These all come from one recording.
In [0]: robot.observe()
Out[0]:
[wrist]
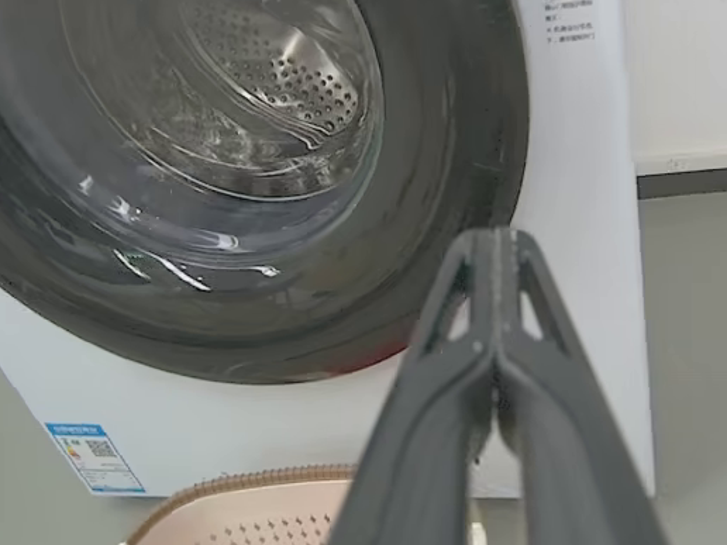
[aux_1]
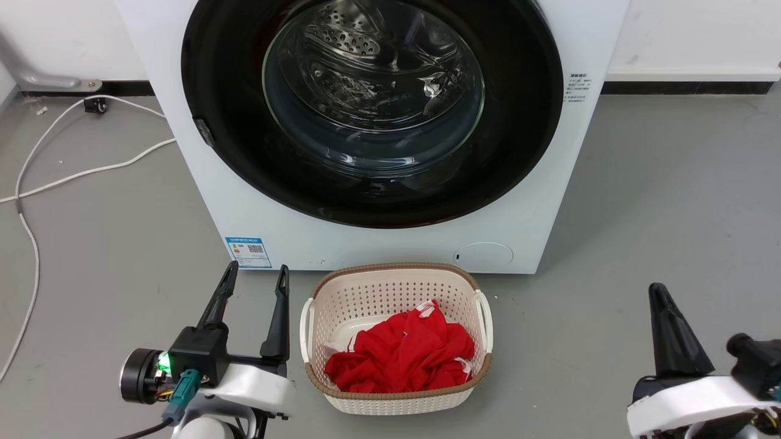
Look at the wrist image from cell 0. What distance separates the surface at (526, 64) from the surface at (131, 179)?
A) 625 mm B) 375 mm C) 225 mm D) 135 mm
B
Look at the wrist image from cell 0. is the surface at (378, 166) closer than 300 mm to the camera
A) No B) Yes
A
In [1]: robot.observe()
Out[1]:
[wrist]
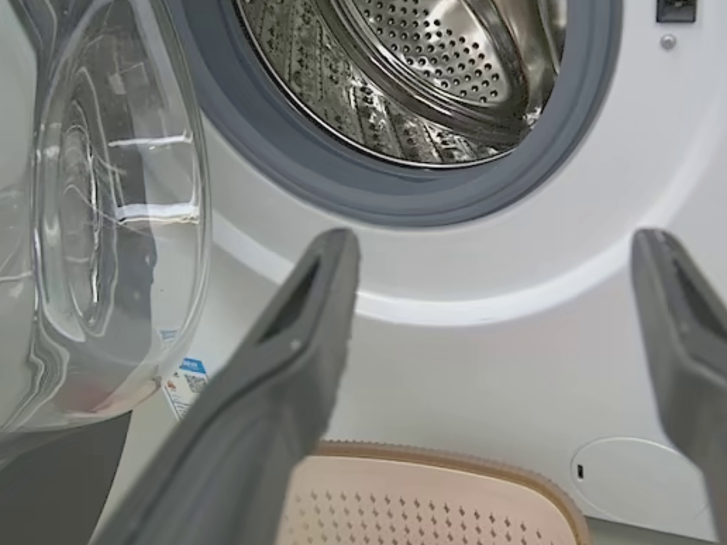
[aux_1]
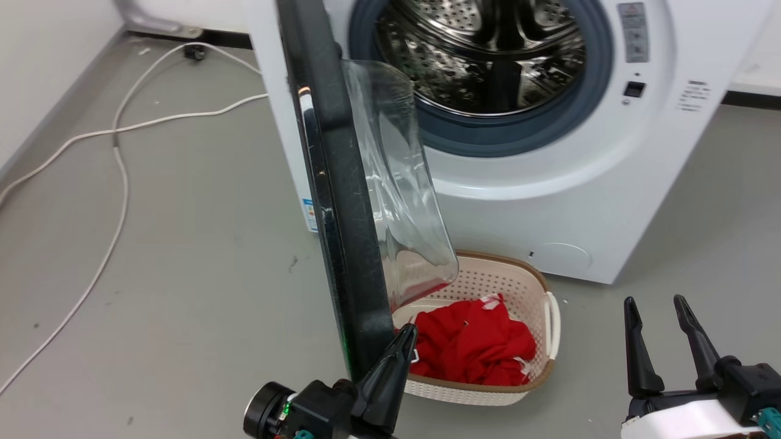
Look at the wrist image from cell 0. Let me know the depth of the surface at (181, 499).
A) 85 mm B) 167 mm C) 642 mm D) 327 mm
C
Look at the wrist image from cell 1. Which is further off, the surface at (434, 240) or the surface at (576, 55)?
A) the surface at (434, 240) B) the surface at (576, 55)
A
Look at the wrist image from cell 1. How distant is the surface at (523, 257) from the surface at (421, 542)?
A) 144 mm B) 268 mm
B
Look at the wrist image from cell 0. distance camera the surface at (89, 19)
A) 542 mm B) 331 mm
A
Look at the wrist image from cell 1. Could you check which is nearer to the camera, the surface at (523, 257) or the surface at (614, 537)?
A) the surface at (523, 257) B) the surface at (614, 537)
A
